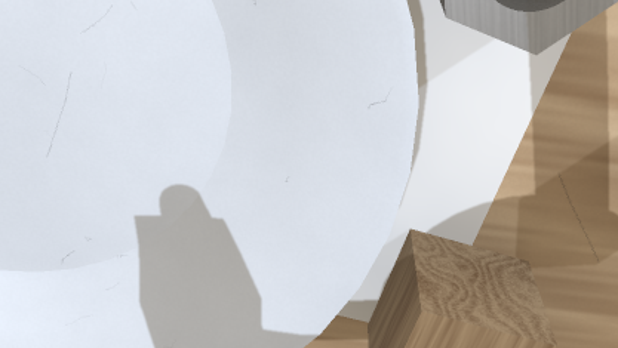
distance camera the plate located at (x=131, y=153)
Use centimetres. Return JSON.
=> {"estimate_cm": 21.5}
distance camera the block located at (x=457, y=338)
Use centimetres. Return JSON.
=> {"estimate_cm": 20.2}
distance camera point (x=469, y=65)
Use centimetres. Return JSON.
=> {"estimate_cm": 20.5}
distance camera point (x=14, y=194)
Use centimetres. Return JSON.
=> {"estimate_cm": 22.3}
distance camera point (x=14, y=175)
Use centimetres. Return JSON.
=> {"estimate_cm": 22.0}
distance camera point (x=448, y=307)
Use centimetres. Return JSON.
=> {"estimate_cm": 20.3}
